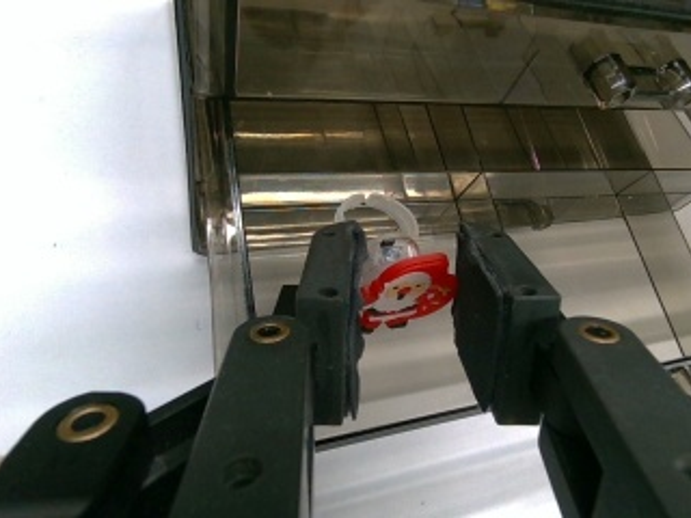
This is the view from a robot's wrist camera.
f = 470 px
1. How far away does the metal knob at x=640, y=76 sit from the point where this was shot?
4.8 inches
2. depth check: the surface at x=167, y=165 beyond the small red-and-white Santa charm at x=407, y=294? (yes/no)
yes
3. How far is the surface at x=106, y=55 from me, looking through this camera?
7.7 inches
